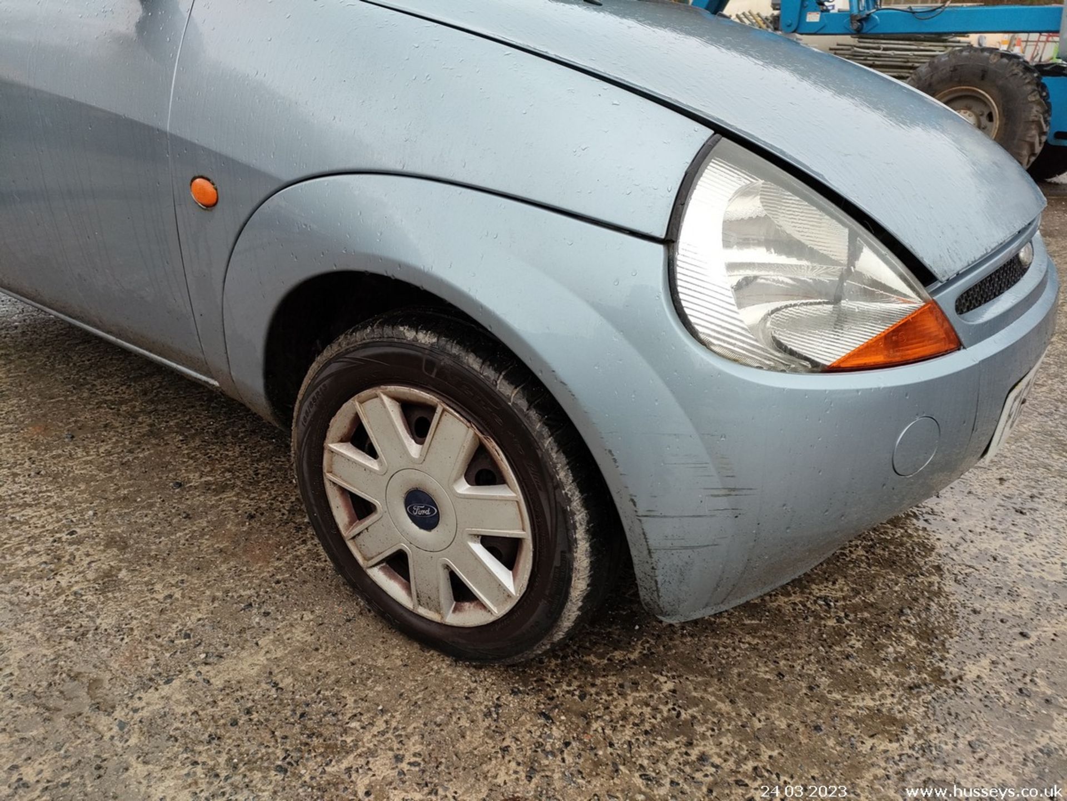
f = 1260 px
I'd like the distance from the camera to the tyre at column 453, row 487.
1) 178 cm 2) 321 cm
1

